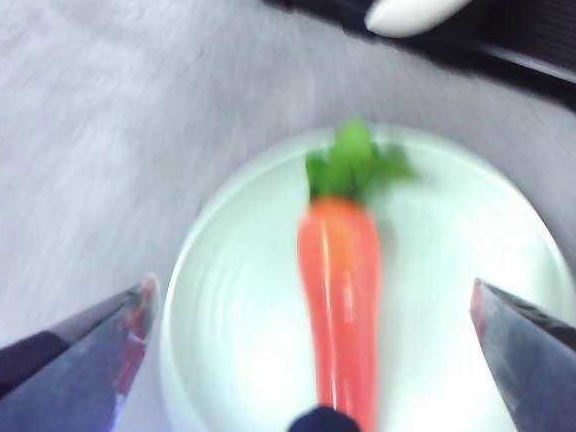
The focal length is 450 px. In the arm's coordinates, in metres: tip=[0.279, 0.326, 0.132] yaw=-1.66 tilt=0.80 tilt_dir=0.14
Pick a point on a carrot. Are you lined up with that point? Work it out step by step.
Carrot: at (340, 286)
Where the gripper would land if lowered vertically: (355, 329)
Error right in the picture ≈ -0.006 m
Error up in the picture ≈ 0.020 m
Picture right, in the arm's axes = (cos(yaw), sin(yaw)) = (cos(-1.66), sin(-1.66)) = (-0.089, -0.996)
Picture up, in the arm's axes = (-sin(yaw), cos(yaw)) = (0.996, -0.089)
Move = error right * picture right + error up * picture up = -0.006 * (-0.089, -0.996) + 0.020 * (0.996, -0.089) = (0.020, 0.004) m
Goal = tip + move = (0.279, 0.326) + (0.020, 0.004) = (0.299, 0.330) m
Length of the move = sqrt(0.020^2 + 0.004^2) = 0.02040 m
Lined up (within 0.02 m)? 0.02040 >= 0.02, so no
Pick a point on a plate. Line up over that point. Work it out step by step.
Plate: at (229, 296)
Where the gripper would land if lowered vertically: (355, 329)
Error right in the picture ≈ -0.076 m
Error up in the picture ≈ 0.024 m
Picture right, in the arm's axes = (cos(yaw), sin(yaw)) = (cos(-1.66), sin(-1.66)) = (-0.089, -0.996)
Picture up, in the arm's axes = (-sin(yaw), cos(yaw)) = (0.996, -0.089)
Move = error right * picture right + error up * picture up = -0.076 * (-0.089, -0.996) + 0.024 * (0.996, -0.089) = (0.031, 0.074) m
Goal = tip + move = (0.279, 0.326) + (0.031, 0.074) = (0.310, 0.400) m
Length of the move = sqrt(0.031^2 + 0.074^2) = 0.080 m
Lined up before the move (within 0.02 m)? 0.080 >= 0.02, so no
